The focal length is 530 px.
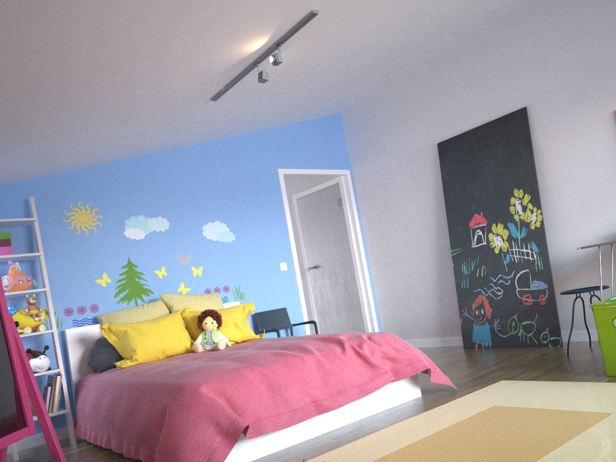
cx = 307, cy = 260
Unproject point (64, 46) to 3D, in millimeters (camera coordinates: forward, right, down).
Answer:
(2255, -1033, -907)

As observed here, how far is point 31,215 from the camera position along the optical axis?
4.09 meters

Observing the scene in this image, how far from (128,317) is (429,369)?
236 centimetres

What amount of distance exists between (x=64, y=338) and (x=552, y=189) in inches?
162

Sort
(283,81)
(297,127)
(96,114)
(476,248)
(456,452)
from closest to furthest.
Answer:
(456,452) < (96,114) < (283,81) < (476,248) < (297,127)

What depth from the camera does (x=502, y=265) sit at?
4.69m

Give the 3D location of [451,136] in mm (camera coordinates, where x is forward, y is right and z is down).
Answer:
(5170, 1393, -1204)

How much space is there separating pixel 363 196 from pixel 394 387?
3.33m

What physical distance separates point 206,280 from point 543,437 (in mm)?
3401

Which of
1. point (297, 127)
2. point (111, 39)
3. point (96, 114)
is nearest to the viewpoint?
point (111, 39)

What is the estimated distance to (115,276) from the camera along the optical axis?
445 cm

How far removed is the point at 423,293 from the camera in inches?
221

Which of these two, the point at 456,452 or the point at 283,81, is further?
the point at 283,81

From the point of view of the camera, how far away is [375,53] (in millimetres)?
4212

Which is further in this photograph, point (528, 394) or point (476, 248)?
point (476, 248)

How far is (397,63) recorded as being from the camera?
4840mm

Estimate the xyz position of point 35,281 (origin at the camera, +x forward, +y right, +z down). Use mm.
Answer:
(4085, -2087, 165)

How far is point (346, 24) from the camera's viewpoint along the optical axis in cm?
328

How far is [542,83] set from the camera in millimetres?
4427

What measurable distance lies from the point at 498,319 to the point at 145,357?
300 centimetres

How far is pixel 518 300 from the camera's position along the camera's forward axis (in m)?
4.57

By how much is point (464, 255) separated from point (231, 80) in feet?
8.91

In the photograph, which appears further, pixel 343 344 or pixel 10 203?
pixel 10 203
